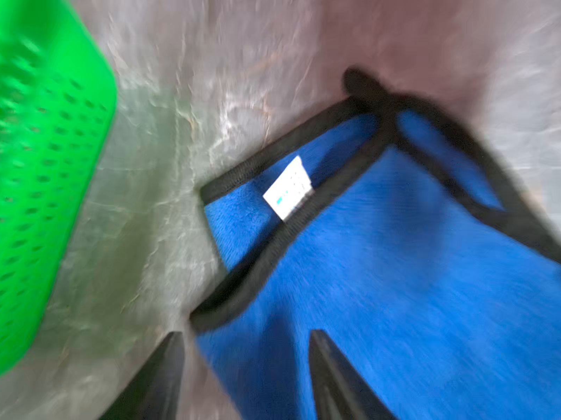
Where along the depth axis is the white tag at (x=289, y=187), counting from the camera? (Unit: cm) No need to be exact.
The camera is 12 cm from the white tag at (x=289, y=187).
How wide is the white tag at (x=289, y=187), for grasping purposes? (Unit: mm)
Roughly 16 mm.
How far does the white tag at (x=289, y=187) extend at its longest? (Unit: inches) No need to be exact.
Maybe 1 in.
